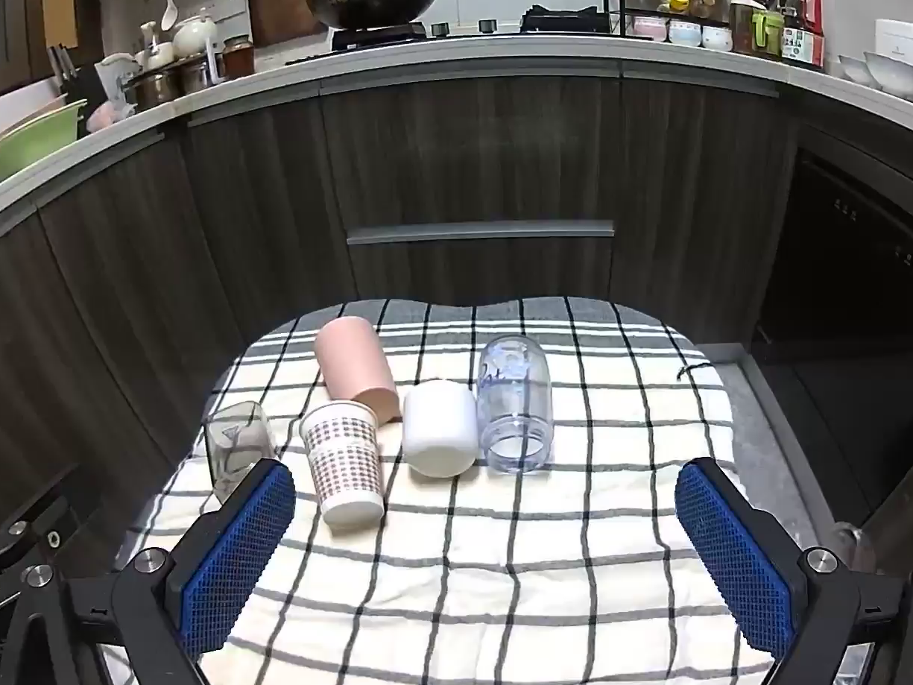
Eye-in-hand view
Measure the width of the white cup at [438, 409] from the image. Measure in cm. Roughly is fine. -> 6
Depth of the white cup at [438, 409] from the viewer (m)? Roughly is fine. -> 0.39
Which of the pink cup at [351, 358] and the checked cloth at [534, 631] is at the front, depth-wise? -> checked cloth
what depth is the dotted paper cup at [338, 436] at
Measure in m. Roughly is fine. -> 0.36
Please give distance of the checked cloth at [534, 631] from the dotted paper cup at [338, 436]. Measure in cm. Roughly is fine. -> 22
